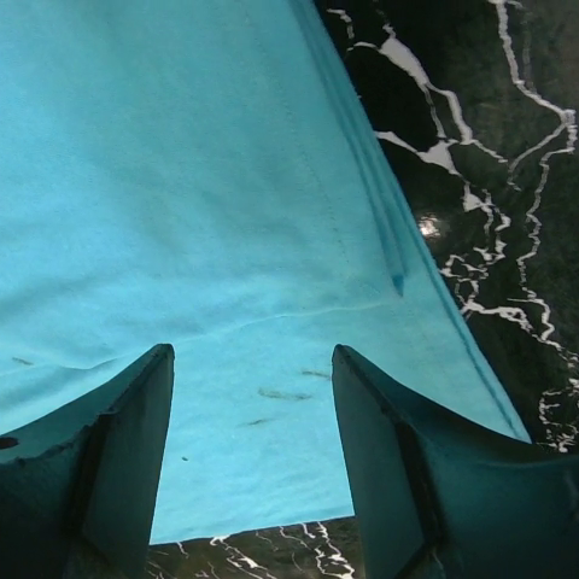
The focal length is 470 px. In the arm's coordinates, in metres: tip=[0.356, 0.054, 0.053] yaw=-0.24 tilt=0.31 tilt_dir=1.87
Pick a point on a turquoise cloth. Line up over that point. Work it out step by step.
Turquoise cloth: at (105, 180)
Spot straight below the gripper: (269, 285)
Error right in the picture: about -0.057 m
Error up in the picture: about 0.041 m
Picture right, in the arm's axes = (cos(yaw), sin(yaw)) = (cos(-0.24), sin(-0.24)) = (0.971, -0.238)
Picture up, in the arm's axes = (-sin(yaw), cos(yaw)) = (0.238, 0.971)
Move = error right * picture right + error up * picture up = -0.057 * (0.971, -0.238) + 0.041 * (0.238, 0.971) = (-0.046, 0.053) m
Goal = tip + move = (0.356, 0.054) + (-0.046, 0.053) = (0.310, 0.107) m
Distance to move = sqrt((-0.046)^2 + 0.053^2) = 0.070 m
Lined up before the move (within 0.02 m)? 0.070 >= 0.02, so no
